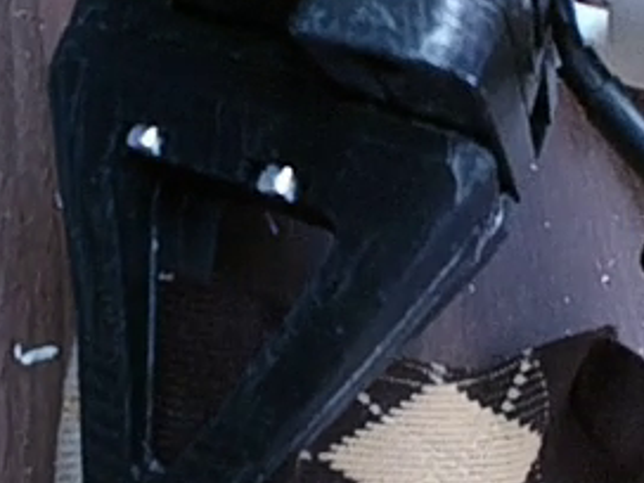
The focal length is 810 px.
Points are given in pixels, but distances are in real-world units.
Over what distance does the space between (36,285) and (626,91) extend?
0.350ft

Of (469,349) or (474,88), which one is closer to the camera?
(474,88)

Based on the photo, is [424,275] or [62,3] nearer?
[424,275]

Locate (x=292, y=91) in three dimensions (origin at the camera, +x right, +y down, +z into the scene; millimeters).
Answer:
(-4, -19, 103)

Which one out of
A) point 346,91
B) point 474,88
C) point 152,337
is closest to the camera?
point 474,88

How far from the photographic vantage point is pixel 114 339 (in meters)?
0.116

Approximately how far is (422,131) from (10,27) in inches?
4.22

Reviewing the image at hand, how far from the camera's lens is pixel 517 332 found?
0.204 m

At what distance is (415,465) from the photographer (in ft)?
0.525

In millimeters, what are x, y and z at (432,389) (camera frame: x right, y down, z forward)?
(24, 31, 170)

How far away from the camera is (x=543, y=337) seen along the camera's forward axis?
0.686 feet

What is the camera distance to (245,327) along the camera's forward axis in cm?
13.0

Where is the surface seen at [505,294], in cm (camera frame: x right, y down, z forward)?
(4.8, 1.4, 20.7)

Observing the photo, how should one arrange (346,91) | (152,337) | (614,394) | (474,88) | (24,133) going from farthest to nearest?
(614,394)
(24,133)
(152,337)
(346,91)
(474,88)

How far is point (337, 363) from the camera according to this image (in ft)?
0.344

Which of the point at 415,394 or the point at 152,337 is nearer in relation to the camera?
the point at 152,337

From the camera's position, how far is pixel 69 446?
13.2 cm

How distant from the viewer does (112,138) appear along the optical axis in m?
0.111

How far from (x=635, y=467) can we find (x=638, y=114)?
4.40 inches

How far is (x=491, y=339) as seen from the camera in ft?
0.650

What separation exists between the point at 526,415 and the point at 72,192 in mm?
114

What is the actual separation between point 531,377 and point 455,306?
0.088 ft
